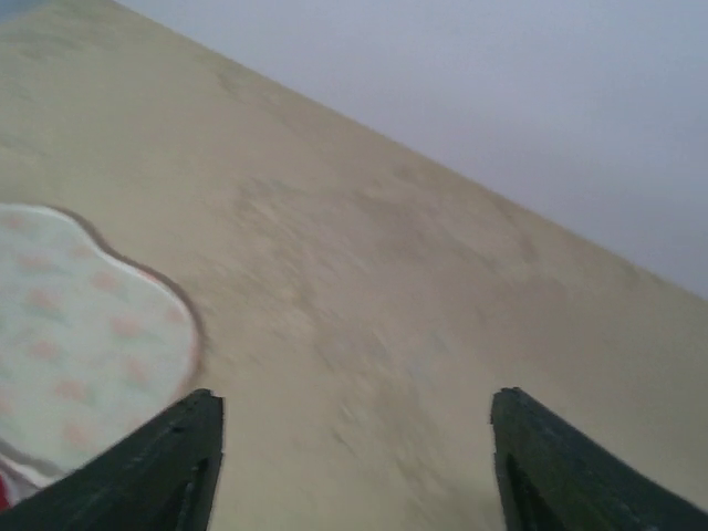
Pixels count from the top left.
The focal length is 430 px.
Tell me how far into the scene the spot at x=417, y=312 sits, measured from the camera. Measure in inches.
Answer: 17.7
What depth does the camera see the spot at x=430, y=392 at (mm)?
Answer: 407
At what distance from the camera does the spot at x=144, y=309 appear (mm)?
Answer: 414
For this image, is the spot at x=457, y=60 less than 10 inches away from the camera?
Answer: Nope.
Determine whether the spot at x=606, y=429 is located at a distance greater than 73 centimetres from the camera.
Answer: Nope.
